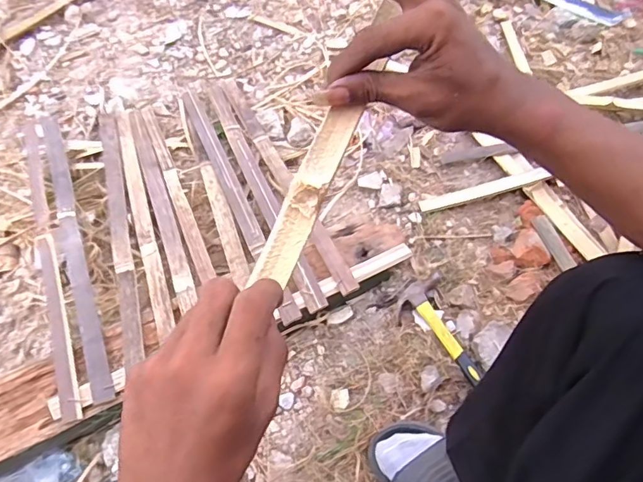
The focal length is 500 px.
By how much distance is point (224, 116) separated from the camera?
0.95 meters

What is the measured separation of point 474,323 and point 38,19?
1075 mm

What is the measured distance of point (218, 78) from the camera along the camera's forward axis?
3.373 ft

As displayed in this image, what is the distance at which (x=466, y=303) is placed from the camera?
2.511ft

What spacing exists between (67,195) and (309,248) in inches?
15.85

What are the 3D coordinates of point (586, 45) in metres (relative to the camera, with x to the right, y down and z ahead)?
(0.594, -0.439, 1.073)

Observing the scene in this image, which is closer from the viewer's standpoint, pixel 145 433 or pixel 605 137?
pixel 145 433

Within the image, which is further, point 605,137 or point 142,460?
point 605,137

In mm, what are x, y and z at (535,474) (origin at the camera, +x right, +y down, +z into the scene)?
(160, 175, 361)

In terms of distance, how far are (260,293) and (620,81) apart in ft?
3.44

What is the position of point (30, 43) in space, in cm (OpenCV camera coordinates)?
(-59.3, -40.3, 105.7)

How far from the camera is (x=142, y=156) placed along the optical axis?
0.89 m

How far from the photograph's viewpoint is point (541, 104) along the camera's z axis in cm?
30.0

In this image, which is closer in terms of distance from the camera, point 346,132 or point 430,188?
point 346,132

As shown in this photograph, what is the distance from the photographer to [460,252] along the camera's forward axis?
32.27 inches

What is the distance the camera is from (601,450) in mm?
331

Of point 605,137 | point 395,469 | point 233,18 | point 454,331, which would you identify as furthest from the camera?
point 233,18

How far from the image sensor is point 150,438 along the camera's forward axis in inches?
9.84

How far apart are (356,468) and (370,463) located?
20 millimetres

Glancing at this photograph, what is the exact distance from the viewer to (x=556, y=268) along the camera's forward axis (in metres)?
0.79

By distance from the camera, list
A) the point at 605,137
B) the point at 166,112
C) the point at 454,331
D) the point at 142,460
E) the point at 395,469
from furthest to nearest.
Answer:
the point at 166,112 > the point at 454,331 > the point at 395,469 > the point at 605,137 > the point at 142,460

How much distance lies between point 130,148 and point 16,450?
0.50 meters

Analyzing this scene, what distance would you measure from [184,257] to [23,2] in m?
0.78
